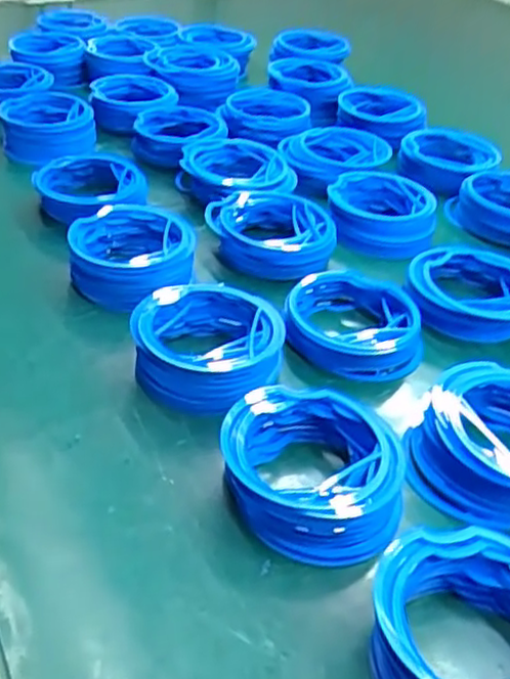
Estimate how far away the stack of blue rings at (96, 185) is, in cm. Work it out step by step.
Edges: (40, 206), (145, 176)
True size: about 10.0 cm
Apparent size = sqrt((145 - 40)^2 + (206 - 176)^2) = 109 px
Focal length: about 720 px
Distance = focal length * true size / apparent size = 720 * 10.0 / 109 = 66.1 cm
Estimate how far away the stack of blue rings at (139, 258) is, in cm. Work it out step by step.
Edges: (69, 258), (194, 258)
True size: about 10.1 cm
Apparent size = 194 - 69 = 125 px
Distance = focal length * true size / apparent size = 720 * 10.1 / 125 = 58.2 cm
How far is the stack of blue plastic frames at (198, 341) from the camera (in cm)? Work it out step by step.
Edges: (130, 331), (285, 331)
True size: about 10.6 cm
Apparent size = 285 - 130 = 155 px
Distance = focal length * true size / apparent size = 720 * 10.6 / 155 = 49.2 cm
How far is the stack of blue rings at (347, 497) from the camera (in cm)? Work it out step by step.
Edges: (223, 476), (405, 476)
True size: about 10.2 cm
Apparent size = 405 - 223 = 182 px
Distance = focal length * true size / apparent size = 720 * 10.2 / 182 = 40.4 cm
